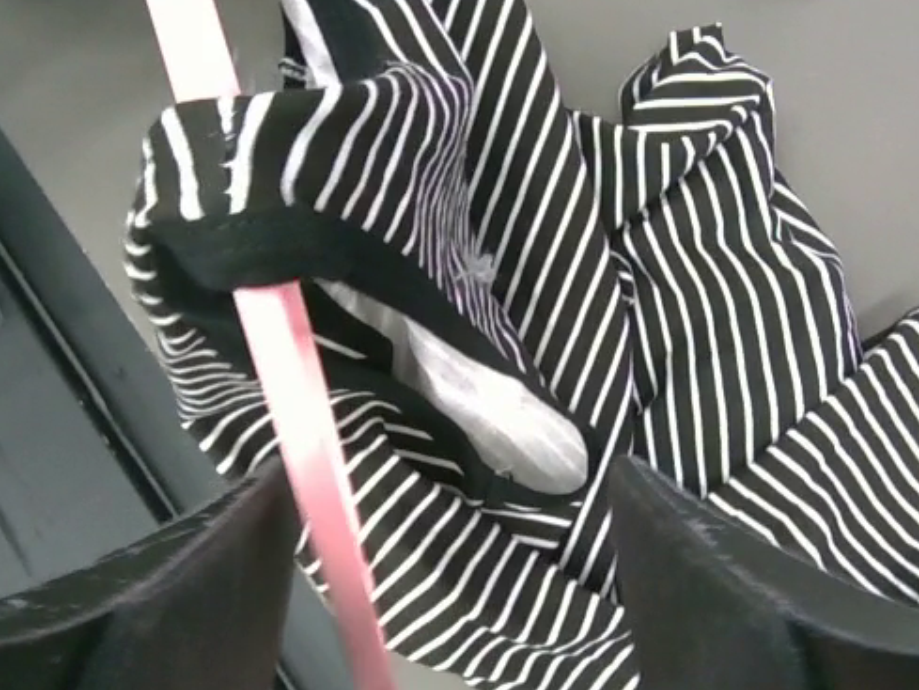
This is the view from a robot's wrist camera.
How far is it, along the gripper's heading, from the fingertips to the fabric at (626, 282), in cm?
15.1 cm
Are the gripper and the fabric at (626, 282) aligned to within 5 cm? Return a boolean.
false
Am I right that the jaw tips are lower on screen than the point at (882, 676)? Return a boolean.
false
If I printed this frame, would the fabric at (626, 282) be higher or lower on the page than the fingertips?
higher
